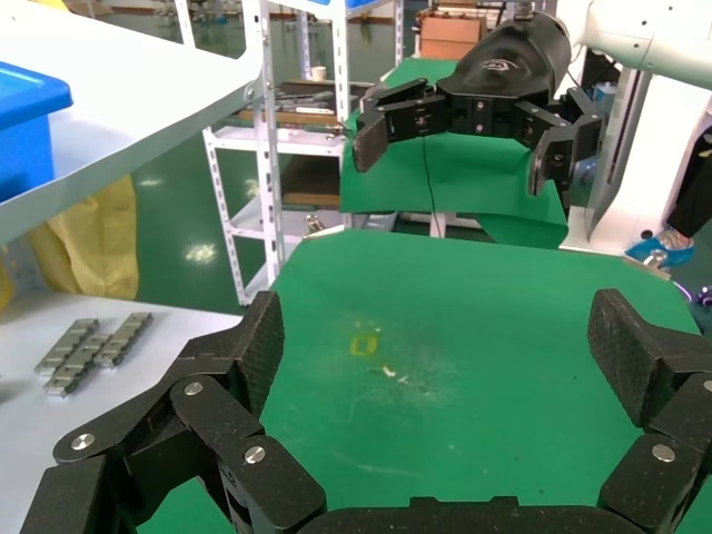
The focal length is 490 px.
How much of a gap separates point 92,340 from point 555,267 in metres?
0.709

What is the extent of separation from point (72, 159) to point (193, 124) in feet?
0.405

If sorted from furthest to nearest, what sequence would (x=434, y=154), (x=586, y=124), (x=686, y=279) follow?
(x=686, y=279) > (x=434, y=154) > (x=586, y=124)

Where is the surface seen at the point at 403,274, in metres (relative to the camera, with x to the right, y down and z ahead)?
(0.073, 0.011, 0.735)

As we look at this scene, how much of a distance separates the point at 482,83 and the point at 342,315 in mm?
382

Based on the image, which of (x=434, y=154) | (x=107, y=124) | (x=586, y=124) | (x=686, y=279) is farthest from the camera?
(x=686, y=279)

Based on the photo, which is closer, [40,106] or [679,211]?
[40,106]

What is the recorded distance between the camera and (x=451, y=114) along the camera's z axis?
34.9cm

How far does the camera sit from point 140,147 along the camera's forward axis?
0.407 m

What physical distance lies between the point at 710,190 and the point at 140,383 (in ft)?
5.750

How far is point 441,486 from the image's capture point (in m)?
0.438

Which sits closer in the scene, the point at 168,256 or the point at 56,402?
the point at 56,402

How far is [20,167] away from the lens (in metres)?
0.316

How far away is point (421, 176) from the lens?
1.327 m

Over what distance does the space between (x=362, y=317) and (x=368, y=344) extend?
0.169ft

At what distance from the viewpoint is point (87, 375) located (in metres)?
0.694

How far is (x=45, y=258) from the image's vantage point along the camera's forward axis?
837 mm

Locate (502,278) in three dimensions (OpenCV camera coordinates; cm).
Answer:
(22.5, 1.8, 72.4)

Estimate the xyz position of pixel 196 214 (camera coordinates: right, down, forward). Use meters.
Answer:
(-0.762, -0.254, 2.415)

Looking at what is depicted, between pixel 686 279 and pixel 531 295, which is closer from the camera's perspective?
pixel 531 295

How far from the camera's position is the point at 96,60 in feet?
1.801

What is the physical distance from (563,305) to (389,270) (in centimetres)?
25.9

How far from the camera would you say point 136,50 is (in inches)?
22.14
